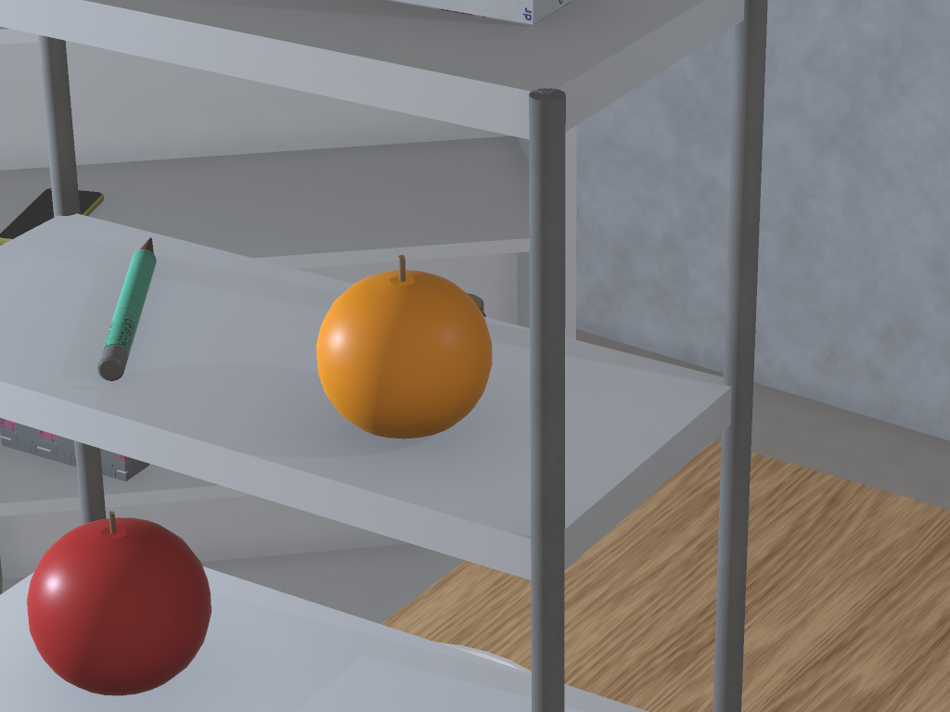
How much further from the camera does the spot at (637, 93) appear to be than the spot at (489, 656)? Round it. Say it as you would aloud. Two hundred thirty-nine centimetres.
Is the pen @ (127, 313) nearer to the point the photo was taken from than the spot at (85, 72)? Yes.
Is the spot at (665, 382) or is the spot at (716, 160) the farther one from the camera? The spot at (716, 160).
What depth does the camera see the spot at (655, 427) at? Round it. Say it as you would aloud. One hundred four centimetres.
